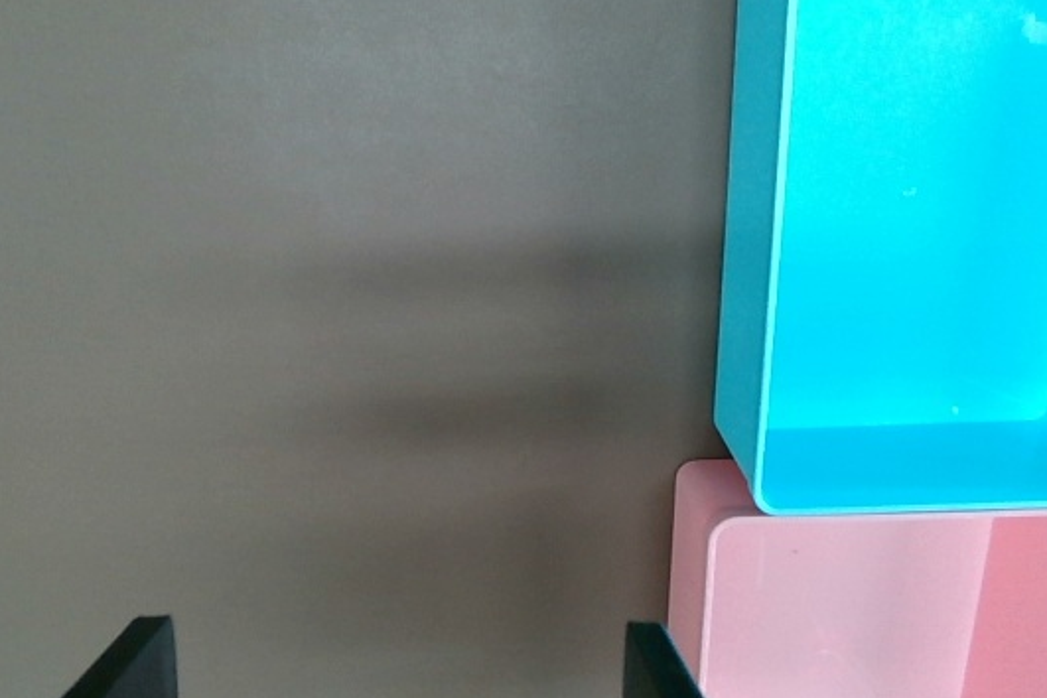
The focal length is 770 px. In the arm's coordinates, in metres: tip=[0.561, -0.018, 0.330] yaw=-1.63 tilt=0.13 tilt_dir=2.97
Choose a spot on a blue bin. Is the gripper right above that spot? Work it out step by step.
Blue bin: at (902, 359)
Where the gripper would land: (443, 328)
Offset right in the picture ≈ 0.296 m
Offset up in the picture ≈ -0.026 m
Picture right, in the arm's axes = (cos(yaw), sin(yaw)) = (cos(-1.63), sin(-1.63)) = (-0.059, -0.998)
Picture up, in the arm's axes = (-sin(yaw), cos(yaw)) = (0.998, -0.059)
Move = offset right × picture right + offset up × picture up = 0.296 × (-0.059, -0.998) + (-0.026) × (0.998, -0.059) = (-0.043, -0.294) m
New position = tip + move = (0.561, -0.018) + (-0.043, -0.294) = (0.518, -0.312) m
Distance to move = √((-0.043)² + (-0.294)²) = 0.297 m
Lined up (within 0.02 m)? 0.297 ≥ 0.02, so no
